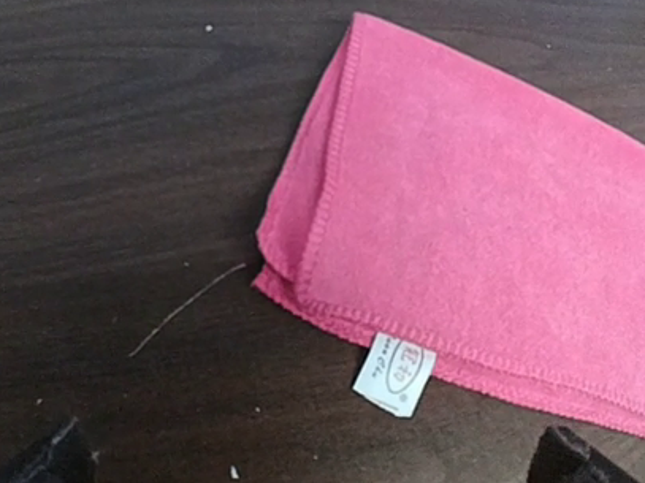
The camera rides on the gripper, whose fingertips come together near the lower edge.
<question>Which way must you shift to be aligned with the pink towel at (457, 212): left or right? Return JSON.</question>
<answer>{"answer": "right"}</answer>
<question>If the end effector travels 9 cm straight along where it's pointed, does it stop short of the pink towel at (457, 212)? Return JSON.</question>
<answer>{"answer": true}</answer>
